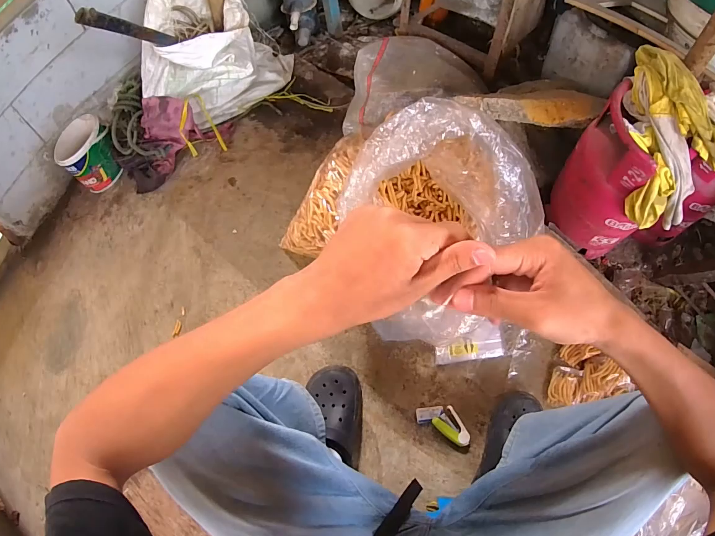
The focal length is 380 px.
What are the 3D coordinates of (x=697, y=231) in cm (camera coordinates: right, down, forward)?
(106.8, -10.9, 83.5)

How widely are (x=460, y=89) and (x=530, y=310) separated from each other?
76.3 centimetres

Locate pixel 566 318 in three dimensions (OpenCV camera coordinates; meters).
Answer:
(0.138, 0.035, 0.222)

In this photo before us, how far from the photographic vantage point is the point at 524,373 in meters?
0.73

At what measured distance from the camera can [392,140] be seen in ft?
1.87

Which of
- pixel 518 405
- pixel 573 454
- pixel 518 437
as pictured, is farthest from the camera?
pixel 518 405

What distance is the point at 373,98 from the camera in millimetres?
841

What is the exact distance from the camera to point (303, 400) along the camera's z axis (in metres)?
0.56

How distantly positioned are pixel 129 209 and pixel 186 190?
0.20 meters

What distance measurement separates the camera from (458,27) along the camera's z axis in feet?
4.15

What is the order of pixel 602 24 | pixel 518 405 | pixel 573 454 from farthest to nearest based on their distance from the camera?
1. pixel 602 24
2. pixel 518 405
3. pixel 573 454

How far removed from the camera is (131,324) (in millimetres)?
831

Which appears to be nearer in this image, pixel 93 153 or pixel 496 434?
pixel 496 434

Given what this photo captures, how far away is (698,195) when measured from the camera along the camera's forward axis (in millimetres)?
540

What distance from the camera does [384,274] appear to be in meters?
0.25

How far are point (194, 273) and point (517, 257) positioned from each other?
2.629ft

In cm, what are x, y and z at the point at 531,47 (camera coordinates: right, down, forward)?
(60.3, -77.8, 106.5)

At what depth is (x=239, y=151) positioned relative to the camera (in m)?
0.98

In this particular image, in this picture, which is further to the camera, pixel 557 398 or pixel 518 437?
pixel 557 398

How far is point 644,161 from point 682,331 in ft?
2.07

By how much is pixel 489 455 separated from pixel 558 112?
693 mm

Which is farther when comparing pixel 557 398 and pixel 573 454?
pixel 557 398

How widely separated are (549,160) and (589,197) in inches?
9.22
